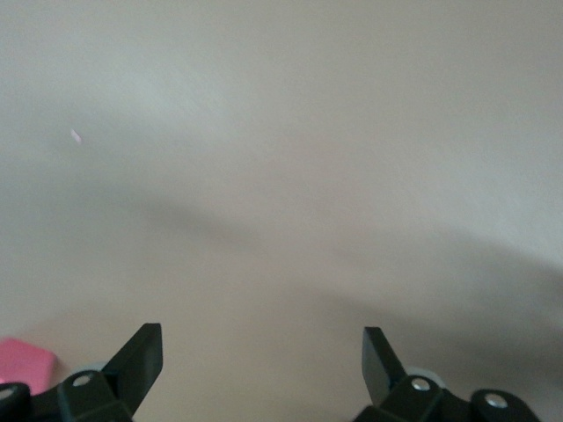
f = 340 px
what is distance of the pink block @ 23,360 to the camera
14.8 in

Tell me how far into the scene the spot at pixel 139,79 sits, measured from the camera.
13.8 in

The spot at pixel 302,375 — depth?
14.7 in

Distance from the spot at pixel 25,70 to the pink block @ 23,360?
12.4 in

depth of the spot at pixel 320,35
13.0 in

